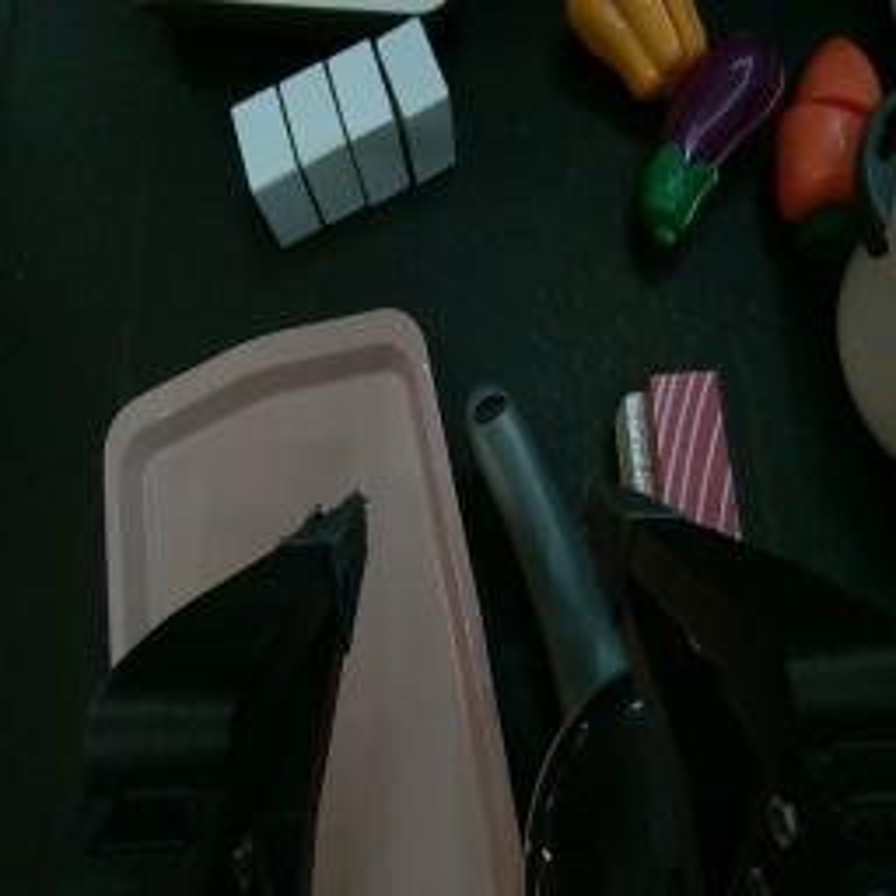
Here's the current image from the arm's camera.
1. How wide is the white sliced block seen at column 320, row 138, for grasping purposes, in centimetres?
That'd be about 2.1 cm.
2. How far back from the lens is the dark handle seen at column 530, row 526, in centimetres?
Its depth is about 19.7 cm.
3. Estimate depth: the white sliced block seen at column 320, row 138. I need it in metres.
Roughly 0.236 m.
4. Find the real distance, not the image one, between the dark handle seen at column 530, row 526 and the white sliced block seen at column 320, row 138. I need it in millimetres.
Best guess: 153 mm.
